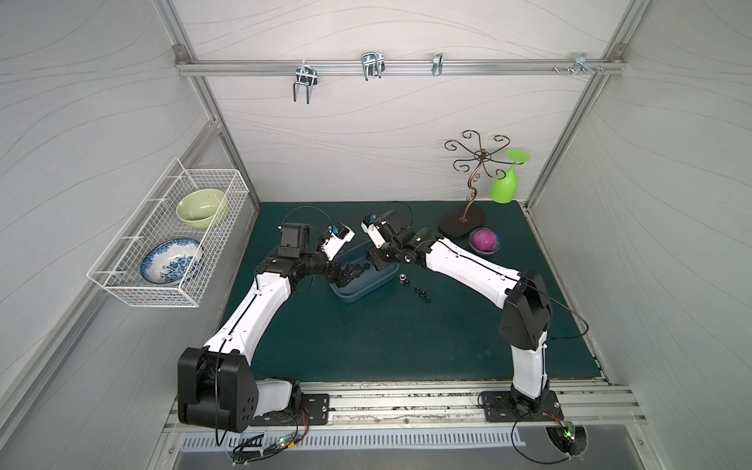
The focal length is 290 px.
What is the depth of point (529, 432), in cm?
72.2
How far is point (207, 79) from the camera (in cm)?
86.5
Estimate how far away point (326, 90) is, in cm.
87.6
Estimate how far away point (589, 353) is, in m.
0.851
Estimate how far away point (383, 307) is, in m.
0.940
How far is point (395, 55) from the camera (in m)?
0.809
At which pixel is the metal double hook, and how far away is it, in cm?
(306, 75), 79.7 cm
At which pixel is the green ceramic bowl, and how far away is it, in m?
(197, 208), 0.729 m
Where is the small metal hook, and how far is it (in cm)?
(437, 67), 79.2 cm
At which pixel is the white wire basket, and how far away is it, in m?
(169, 252), 0.648 m
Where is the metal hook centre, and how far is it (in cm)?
(374, 67), 76.8 cm
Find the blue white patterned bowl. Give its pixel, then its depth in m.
(170, 262), 0.654 m
